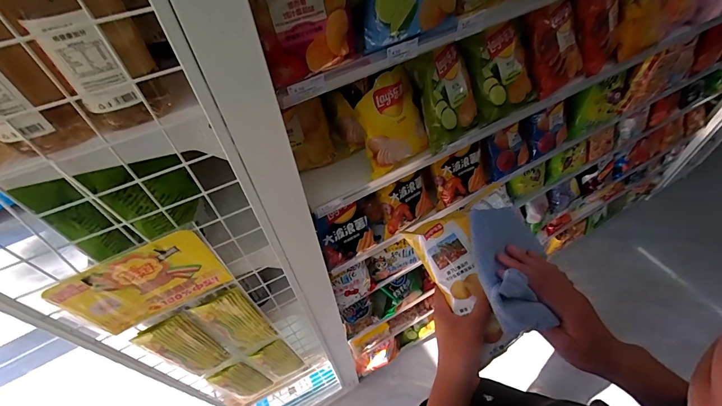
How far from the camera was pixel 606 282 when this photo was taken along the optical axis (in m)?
1.66

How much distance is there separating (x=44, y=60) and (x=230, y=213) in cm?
23.8

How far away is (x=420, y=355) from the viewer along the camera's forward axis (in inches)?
58.07

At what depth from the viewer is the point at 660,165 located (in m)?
1.59

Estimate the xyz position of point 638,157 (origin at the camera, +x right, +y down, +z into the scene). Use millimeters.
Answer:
(1092, -180, 1340)

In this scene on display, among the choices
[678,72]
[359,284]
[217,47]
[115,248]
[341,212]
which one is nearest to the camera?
[217,47]

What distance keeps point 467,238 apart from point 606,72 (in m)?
0.62

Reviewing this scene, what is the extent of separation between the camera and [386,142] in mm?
582

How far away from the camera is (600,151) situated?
3.690 feet

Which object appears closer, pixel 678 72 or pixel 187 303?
pixel 187 303

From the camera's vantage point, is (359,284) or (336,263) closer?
(336,263)

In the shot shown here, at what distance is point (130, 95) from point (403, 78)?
426mm

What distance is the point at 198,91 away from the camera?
32.4cm

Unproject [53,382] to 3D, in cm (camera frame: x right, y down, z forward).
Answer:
(-149.4, 87.1, 165.4)

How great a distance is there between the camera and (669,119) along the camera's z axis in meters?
1.23

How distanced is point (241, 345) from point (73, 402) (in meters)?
1.61

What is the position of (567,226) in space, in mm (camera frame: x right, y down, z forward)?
(902, 104, 1487)

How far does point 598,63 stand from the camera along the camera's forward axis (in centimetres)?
74.7

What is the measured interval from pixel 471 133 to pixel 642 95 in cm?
63.1

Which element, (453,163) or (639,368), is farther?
(453,163)

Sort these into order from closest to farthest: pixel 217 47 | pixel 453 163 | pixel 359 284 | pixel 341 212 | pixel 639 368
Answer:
pixel 217 47 → pixel 639 368 → pixel 341 212 → pixel 453 163 → pixel 359 284

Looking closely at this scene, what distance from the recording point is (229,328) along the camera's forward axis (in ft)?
2.03

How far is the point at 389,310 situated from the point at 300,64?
840mm
